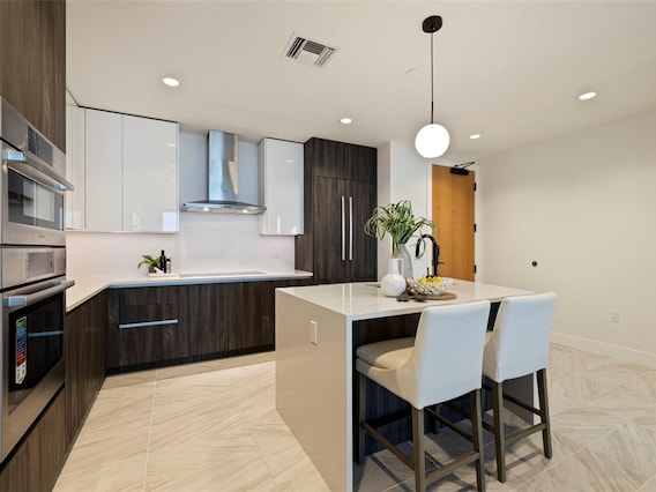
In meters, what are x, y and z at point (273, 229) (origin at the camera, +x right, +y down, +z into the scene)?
(-0.66, -0.20, 3.85)

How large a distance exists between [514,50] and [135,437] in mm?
3482

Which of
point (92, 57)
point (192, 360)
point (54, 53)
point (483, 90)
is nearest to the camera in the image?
point (54, 53)

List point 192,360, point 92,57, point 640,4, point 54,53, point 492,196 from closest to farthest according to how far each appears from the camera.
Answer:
1. point 54,53
2. point 640,4
3. point 92,57
4. point 192,360
5. point 492,196

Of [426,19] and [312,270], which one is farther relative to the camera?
[312,270]

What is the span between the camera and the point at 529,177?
4.21 meters

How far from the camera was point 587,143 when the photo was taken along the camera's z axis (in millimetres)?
3613

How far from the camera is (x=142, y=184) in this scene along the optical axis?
3218 millimetres

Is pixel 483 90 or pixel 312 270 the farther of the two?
pixel 312 270

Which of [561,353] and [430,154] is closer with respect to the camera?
[430,154]

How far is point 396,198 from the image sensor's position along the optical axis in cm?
406

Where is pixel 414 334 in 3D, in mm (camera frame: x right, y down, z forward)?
(561, 575, 2076)

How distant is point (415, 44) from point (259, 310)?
9.13ft

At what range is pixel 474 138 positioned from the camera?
388 cm

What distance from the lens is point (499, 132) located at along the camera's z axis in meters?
3.71

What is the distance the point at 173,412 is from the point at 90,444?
1.62 ft

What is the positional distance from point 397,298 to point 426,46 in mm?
1628

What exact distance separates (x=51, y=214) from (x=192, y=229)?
7.74 feet

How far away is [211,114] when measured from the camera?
10.4 feet

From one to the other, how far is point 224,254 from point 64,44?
261 cm

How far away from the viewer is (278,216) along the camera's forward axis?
12.7 ft

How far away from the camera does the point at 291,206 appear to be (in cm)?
393

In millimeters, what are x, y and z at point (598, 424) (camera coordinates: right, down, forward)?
(1808, 1191, 2115)
